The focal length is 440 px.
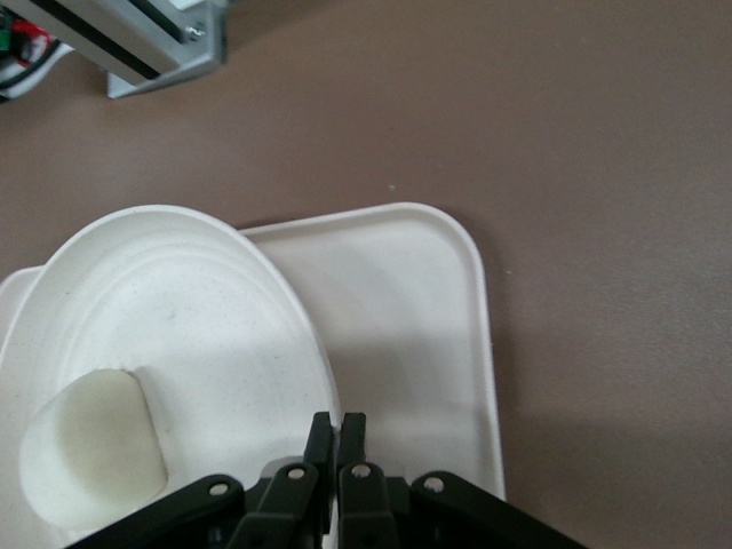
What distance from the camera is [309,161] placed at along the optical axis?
0.740ft

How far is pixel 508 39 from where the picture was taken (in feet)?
0.65

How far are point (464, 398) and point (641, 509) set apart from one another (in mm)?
71

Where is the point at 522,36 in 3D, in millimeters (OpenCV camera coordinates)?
(69, -108, 196)

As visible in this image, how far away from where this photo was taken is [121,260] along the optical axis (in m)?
0.20

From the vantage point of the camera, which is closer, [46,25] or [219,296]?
[219,296]

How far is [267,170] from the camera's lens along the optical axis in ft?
0.77

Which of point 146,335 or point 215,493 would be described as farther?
point 146,335

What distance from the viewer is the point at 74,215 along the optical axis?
0.28 m

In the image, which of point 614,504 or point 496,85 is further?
point 496,85

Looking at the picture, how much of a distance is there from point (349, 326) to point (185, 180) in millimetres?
134

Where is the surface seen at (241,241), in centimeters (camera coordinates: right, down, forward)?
(-4.8, -1.3, 16.6)

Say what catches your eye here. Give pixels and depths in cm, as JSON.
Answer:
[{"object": "bun", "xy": [86, 452], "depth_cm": 16.8}, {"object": "tray", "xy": [400, 332], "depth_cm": 19.3}]

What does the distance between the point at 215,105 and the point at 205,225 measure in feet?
0.37

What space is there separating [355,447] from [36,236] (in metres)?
0.28

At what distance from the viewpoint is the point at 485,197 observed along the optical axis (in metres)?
0.19

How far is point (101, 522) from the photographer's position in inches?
6.50

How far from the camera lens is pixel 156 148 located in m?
0.27
